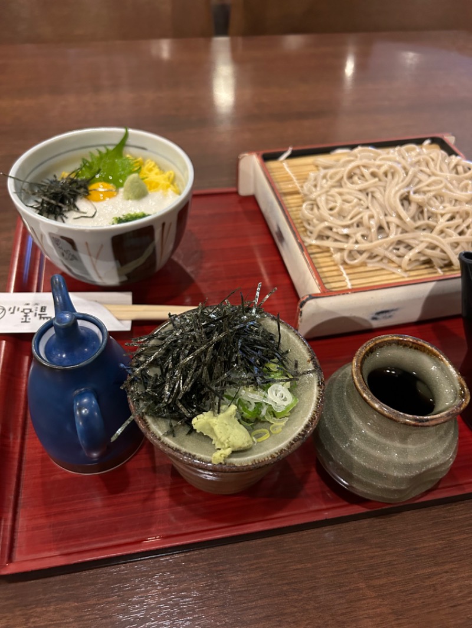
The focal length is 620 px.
the blue ceramic teapot size along longest axis: 0.11 m
the ceramic bowl at pixel (262,451) grasp width: 0.09 m
the square bamboo soba tray at pixel (319,266) physical width: 0.18 m
